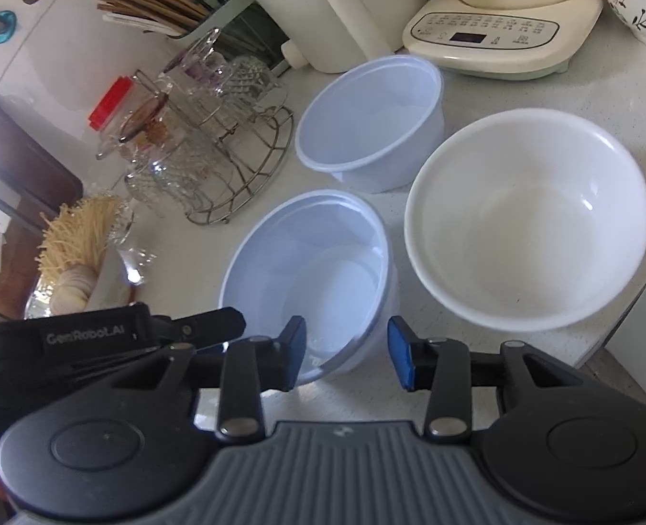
Q1. What distance is the spot at pixel [533, 101] from the camera at in inches? No need to be exact.
A1. 8

Q2. What is the distance between the camera and the spot at pixel [250, 322] in inches? No need to be exact.
A2. 8

Q3. Which of the spot at pixel [67, 136] and the spot at pixel [422, 227] is at the front, depth-wise?
A3. spot at pixel [422, 227]

Q4. Estimate how far the spot at pixel [422, 227] lies from the spot at pixel [545, 447] in the physical scene. Give it in inches. No need to be exact.
A4. 5

Q5. Which is closer: the spot at pixel [479, 269], the spot at pixel [545, 447]?
A5. spot at pixel [545, 447]

